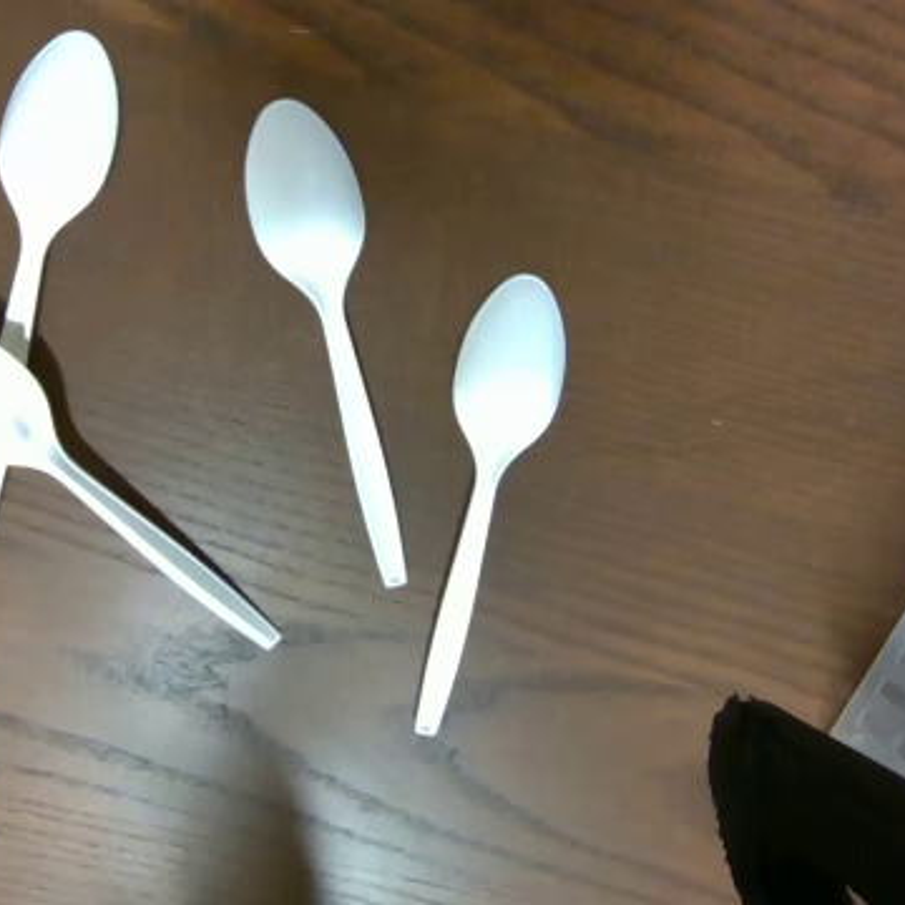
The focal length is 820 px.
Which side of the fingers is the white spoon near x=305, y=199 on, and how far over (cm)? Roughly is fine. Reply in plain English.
My estimate is 1 cm left.

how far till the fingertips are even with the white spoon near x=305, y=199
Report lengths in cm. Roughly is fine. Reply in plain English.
About 20 cm.

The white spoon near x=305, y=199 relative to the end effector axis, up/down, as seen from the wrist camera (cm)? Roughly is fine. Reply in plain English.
Nudge it 3 cm up.

